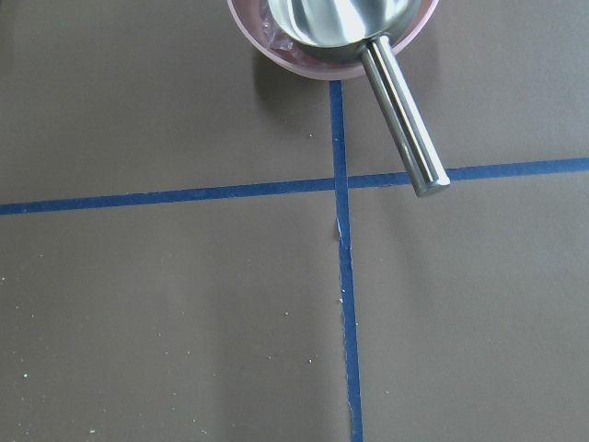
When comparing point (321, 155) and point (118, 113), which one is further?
point (118, 113)

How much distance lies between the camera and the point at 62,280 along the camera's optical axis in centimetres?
38.2

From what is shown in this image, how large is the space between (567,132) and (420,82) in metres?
0.117

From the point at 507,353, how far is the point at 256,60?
31.0cm

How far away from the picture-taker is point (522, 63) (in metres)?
0.330

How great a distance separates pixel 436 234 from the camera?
0.336m

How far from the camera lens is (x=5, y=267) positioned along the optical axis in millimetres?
390

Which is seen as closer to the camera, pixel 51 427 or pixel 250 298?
pixel 250 298

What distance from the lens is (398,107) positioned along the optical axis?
0.784 ft

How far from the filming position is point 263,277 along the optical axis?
35.5cm

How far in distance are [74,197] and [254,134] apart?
6.83 inches

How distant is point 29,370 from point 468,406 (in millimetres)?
379

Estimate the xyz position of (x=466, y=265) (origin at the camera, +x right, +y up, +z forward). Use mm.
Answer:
(133, -36, 332)

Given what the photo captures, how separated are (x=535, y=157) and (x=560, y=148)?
2.0cm

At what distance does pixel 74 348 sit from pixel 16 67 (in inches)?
10.39

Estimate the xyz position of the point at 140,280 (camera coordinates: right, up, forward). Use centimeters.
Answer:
(-13.5, -5.3, 37.1)

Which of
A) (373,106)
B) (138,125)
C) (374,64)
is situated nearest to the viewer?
(374,64)

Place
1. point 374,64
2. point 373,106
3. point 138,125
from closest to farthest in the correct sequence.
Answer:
point 374,64 < point 373,106 < point 138,125

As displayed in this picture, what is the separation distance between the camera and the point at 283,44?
11.60 inches

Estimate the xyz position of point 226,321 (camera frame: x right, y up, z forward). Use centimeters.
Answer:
(-5.8, -8.6, 35.9)

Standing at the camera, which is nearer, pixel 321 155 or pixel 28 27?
pixel 321 155

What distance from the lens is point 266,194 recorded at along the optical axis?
1.169ft

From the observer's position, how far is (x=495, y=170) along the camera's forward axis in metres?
0.332
